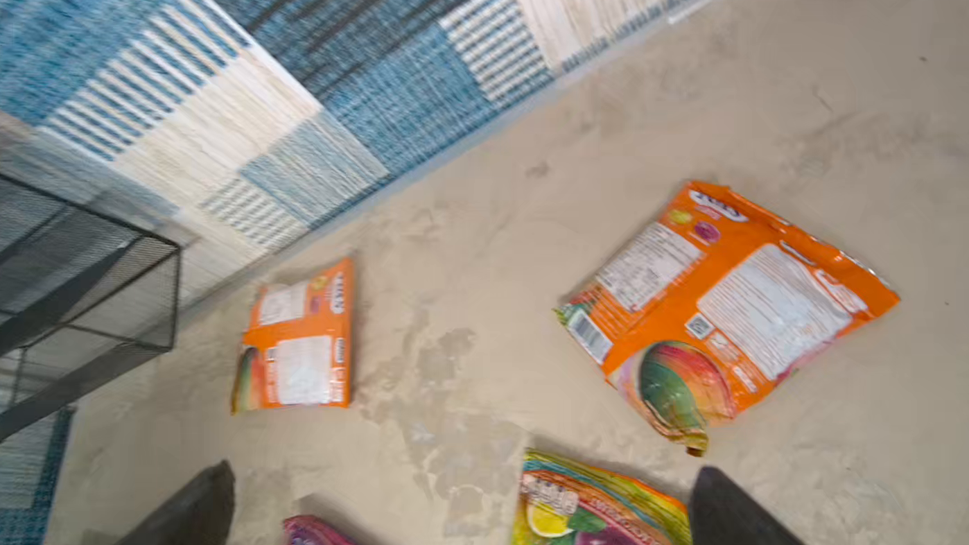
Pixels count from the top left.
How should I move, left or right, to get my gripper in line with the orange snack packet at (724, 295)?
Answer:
right
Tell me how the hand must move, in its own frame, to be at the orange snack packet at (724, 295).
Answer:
right: 16.6 centimeters, then down: 7.4 centimeters, then forward: 17.9 centimeters
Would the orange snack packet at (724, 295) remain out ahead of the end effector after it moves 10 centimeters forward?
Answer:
yes
